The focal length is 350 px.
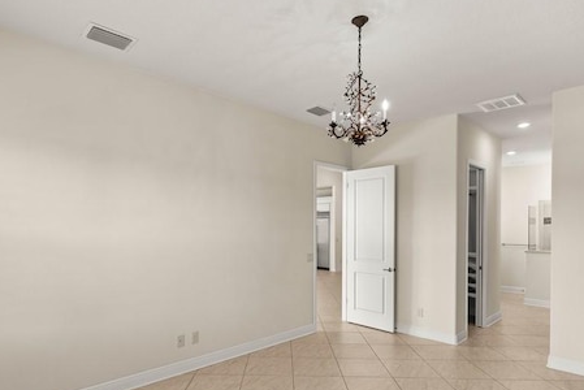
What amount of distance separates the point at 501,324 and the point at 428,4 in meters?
4.93

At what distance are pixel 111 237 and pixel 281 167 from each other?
2203 millimetres

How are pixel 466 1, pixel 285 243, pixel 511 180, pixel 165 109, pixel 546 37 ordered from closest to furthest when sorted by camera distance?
1. pixel 466 1
2. pixel 546 37
3. pixel 165 109
4. pixel 285 243
5. pixel 511 180

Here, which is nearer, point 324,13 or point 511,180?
point 324,13

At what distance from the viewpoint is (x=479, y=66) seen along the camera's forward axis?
326 cm

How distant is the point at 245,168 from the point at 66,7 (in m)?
2.14

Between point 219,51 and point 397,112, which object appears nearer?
point 219,51

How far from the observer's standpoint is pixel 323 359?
3785mm

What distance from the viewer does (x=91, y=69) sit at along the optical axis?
9.74 ft

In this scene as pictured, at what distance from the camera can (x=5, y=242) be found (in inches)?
94.6

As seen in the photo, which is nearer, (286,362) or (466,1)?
(466,1)

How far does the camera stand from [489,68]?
3.29 m

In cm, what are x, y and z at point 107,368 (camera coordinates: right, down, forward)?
(-159, 149, 282)

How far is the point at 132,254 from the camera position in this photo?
10.0 ft

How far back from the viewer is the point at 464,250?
464 centimetres

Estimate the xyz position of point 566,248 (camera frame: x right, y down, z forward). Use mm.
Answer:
(2779, 566, 3704)

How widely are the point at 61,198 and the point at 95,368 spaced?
144 centimetres

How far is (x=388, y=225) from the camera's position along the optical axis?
4891 millimetres

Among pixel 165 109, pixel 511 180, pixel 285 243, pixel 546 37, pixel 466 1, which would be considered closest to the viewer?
pixel 466 1

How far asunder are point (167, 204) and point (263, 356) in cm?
200

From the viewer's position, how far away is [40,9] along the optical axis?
236cm

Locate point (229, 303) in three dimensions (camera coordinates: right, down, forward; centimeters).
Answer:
(-70, 121, 377)

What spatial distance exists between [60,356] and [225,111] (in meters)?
2.77
